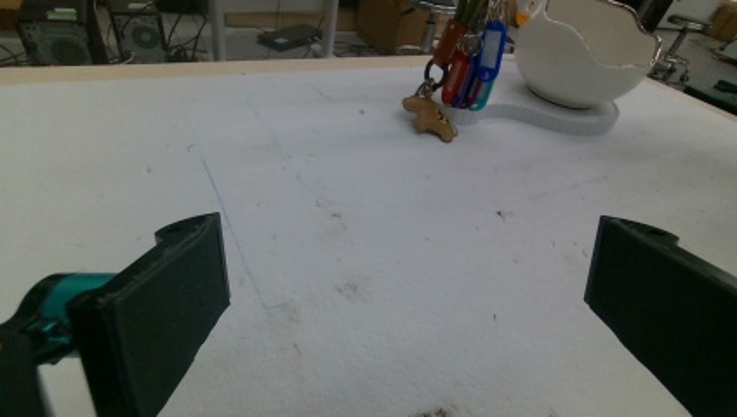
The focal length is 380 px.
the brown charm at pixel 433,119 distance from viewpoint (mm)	329
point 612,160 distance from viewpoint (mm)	354
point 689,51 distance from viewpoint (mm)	2910
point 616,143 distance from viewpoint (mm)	385
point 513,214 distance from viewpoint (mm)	264
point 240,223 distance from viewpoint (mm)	214
